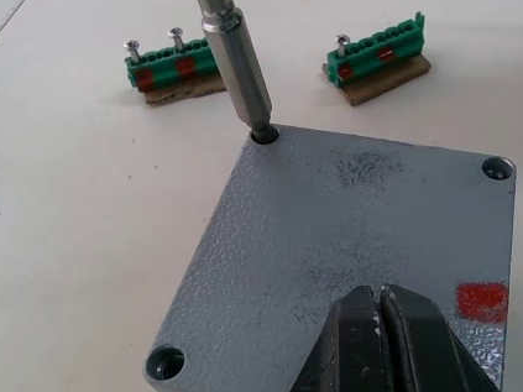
Judging by the image, how wide do you think the green terminal block at (x=395, y=45) is?
0.5 inches
The green terminal block at (x=395, y=45), length end to end?
1.8 inches
Not the pixel distance, the real one: how far is the thin metal screw at (x=174, y=35) from the green terminal block at (x=395, y=45)?
3.7 inches
